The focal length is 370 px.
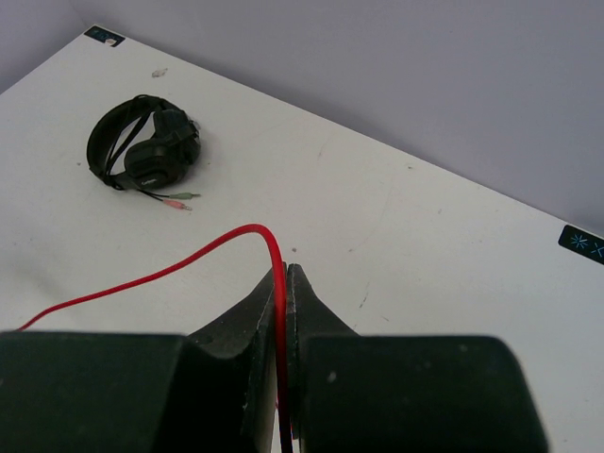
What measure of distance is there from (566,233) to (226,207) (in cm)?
44.9

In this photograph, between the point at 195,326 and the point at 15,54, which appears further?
the point at 15,54

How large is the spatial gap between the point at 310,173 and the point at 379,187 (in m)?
0.102

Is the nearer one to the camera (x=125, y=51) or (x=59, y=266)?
(x=59, y=266)

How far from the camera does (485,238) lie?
0.466 meters

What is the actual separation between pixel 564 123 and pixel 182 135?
467mm

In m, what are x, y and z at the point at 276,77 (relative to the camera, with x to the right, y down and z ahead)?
(-0.044, -0.255, 0.610)

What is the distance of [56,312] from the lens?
485 millimetres

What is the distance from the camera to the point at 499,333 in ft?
1.345

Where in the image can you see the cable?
(212, 246)

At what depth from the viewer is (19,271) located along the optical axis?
52.2 cm

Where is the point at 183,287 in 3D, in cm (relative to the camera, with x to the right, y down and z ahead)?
(-15.5, 7.2, 48.2)

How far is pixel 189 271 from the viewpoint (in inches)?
19.34

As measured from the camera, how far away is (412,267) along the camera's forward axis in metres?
0.459

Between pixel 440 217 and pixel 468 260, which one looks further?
pixel 440 217

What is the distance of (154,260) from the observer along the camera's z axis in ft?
1.659

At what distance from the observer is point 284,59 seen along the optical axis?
56.3cm

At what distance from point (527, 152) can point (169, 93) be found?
583 millimetres
